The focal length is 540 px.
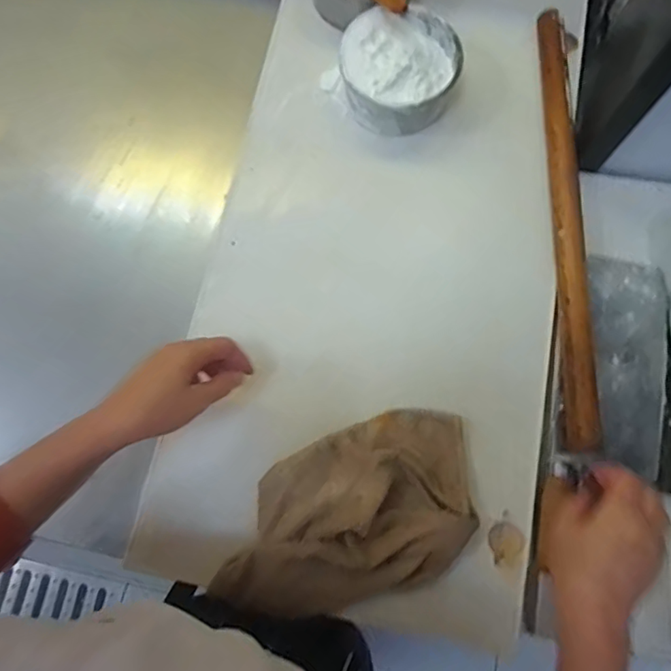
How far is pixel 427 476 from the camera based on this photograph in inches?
20.70

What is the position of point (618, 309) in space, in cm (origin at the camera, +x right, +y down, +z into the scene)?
(30.8, -2.9, 58.4)

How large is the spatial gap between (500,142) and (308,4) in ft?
0.956

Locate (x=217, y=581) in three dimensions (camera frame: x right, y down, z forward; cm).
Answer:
(-11.0, 22.9, 50.0)

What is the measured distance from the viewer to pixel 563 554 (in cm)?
42.7

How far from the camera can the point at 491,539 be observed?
1.729 feet

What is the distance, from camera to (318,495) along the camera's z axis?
52.2 cm

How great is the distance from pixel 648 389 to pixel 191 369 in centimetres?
45.8

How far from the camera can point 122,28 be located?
837mm

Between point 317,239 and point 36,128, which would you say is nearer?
point 317,239

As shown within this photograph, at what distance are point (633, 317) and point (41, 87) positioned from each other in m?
0.905

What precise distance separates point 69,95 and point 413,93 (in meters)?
0.591

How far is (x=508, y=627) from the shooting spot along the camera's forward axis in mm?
505

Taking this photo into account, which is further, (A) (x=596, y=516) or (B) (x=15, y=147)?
(B) (x=15, y=147)

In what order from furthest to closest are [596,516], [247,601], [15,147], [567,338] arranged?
[15,147] > [567,338] > [247,601] > [596,516]

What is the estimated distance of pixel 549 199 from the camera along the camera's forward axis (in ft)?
1.973

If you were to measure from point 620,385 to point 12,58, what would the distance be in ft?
3.134

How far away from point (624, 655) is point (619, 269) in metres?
0.383

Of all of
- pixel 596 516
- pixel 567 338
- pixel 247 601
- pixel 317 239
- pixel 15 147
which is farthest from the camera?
pixel 15 147

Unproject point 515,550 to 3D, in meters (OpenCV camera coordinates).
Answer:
(0.175, 0.208, 0.520)

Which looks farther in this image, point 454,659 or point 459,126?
point 459,126

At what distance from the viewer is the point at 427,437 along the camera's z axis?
537 millimetres

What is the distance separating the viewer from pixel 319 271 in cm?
62.0
